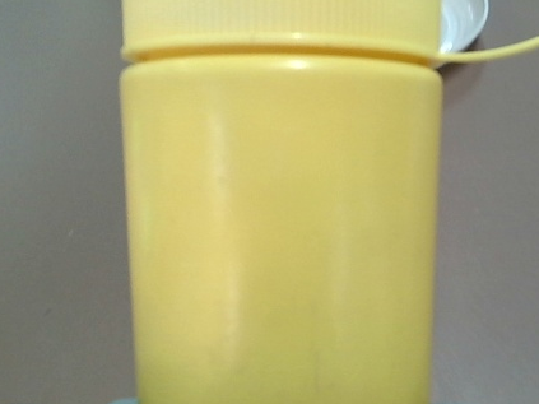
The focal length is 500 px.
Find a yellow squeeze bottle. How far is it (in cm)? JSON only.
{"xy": [282, 89], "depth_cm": 7.3}
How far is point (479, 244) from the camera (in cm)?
29.8
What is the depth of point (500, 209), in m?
0.31
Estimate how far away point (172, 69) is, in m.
0.08
